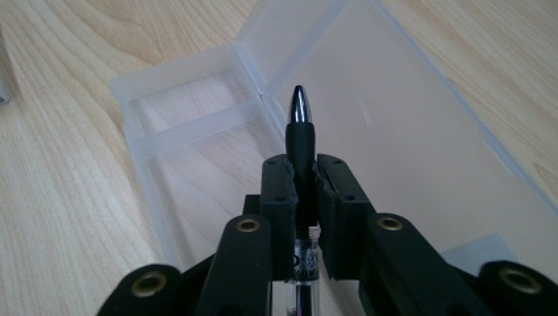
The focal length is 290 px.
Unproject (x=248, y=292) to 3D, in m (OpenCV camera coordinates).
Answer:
(-0.005, 0.024, 0.050)

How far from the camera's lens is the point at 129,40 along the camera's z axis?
190 millimetres

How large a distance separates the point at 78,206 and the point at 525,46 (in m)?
0.319

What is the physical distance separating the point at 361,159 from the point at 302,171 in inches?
3.12

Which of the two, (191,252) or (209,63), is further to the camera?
(209,63)

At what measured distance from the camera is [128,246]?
0.457ft

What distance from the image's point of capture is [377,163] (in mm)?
167

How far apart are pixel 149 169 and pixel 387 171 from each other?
0.438ft

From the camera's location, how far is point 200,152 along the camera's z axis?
0.162m

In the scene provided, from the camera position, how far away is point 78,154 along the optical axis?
0.512 ft

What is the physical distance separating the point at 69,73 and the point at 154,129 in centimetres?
7.0

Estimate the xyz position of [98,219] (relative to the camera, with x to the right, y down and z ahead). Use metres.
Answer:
(-0.091, 0.031, 0.143)

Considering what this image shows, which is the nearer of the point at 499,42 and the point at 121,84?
the point at 121,84

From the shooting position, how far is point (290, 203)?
0.248 feet

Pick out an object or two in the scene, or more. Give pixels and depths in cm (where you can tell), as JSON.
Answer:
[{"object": "pen", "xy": [302, 132], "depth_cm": 10.3}, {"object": "open clear plastic case", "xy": [198, 125]}]

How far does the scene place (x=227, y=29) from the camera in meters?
0.201

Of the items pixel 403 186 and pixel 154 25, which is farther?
pixel 154 25

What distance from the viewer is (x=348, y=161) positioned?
0.168 metres
